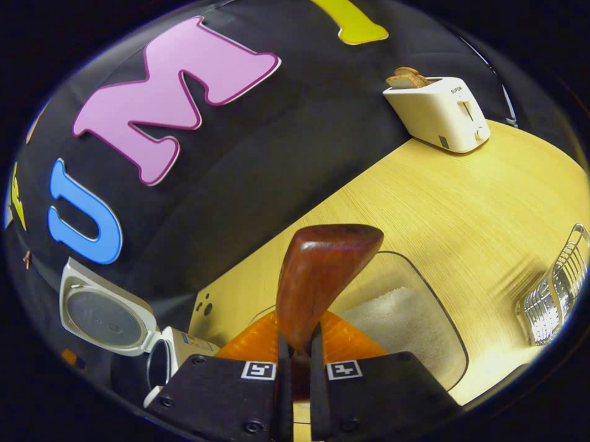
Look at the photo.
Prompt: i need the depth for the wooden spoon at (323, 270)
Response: ~0.075 meters

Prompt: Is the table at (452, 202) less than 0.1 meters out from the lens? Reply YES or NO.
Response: NO

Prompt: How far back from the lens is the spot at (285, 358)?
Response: ~0.074 meters

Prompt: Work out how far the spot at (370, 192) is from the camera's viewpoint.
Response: ~0.407 meters

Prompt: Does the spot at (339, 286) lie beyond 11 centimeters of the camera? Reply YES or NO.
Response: NO

